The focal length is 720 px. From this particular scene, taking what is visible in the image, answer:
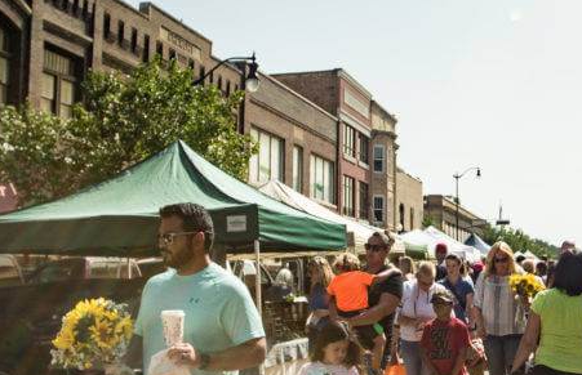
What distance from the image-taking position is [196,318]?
338cm

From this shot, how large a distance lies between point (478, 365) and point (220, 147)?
405 inches

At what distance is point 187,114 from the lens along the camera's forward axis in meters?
16.5

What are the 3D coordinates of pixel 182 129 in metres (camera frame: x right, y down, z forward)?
(-2.36, -1.23, 16.27)

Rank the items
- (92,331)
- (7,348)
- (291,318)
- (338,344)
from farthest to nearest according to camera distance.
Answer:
1. (291,318)
2. (7,348)
3. (92,331)
4. (338,344)

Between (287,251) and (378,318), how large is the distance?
4.44 metres

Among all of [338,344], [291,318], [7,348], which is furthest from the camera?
[291,318]

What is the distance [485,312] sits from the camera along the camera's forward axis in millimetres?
7781

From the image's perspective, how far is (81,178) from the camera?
16096 millimetres

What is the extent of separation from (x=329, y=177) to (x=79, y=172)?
1057 inches

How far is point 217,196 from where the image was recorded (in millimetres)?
9149

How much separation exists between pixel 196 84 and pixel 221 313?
14.9 m

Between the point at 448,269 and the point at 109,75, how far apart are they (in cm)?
1140

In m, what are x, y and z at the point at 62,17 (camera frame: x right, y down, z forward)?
(-6.85, -5.04, 22.99)

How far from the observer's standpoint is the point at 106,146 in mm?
15909

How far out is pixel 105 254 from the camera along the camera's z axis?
37.6 feet

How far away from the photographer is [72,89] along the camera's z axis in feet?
76.3

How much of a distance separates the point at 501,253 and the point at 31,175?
38.6 ft

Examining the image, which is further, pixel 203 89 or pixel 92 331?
pixel 203 89

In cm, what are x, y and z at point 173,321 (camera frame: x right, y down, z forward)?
(-52, 60, 318)

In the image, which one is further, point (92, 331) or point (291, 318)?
point (291, 318)

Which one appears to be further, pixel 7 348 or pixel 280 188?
pixel 280 188

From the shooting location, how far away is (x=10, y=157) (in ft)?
53.4
